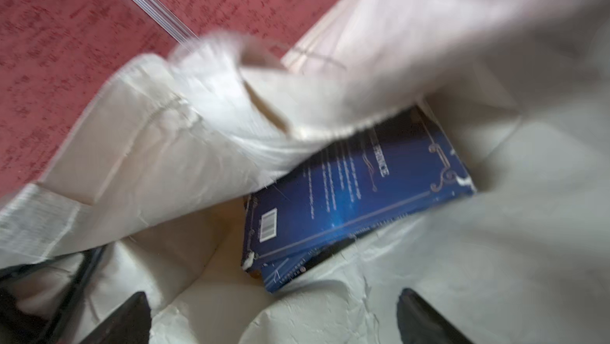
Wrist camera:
Can you confirm the jaws are lined up with the dark blue book at pixel (357, 193) to within 3.4 centimetres? (Y/N)
Answer:
N
